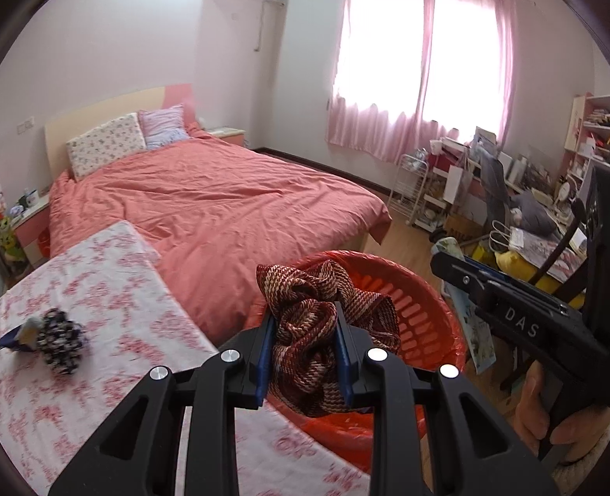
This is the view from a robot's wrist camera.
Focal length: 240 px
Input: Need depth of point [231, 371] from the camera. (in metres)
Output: 0.067m
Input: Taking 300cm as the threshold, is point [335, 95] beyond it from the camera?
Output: No
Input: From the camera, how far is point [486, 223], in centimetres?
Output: 144.7cm
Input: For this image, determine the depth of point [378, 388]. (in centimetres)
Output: 6.3cm
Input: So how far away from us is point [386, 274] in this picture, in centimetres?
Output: 36.6cm
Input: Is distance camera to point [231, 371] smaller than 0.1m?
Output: Yes
